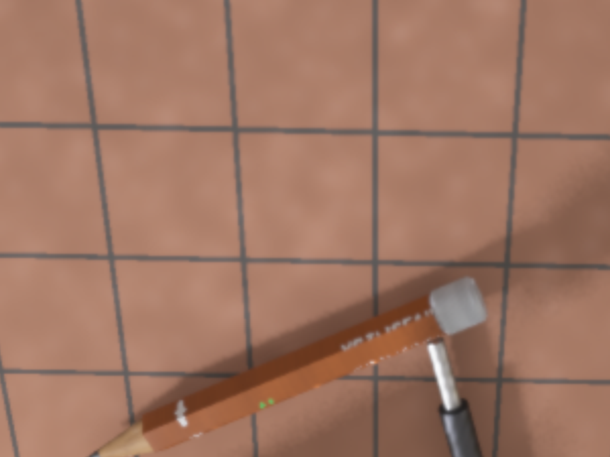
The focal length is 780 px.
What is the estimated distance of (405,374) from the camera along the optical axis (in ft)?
0.588

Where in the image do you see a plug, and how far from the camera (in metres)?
[464, 445], 0.175 metres

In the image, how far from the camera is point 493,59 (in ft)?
0.504

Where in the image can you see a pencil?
(301, 370)

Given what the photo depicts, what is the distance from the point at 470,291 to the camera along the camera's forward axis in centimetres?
16.1

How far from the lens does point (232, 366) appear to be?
185 mm

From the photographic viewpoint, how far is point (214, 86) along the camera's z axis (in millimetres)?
164
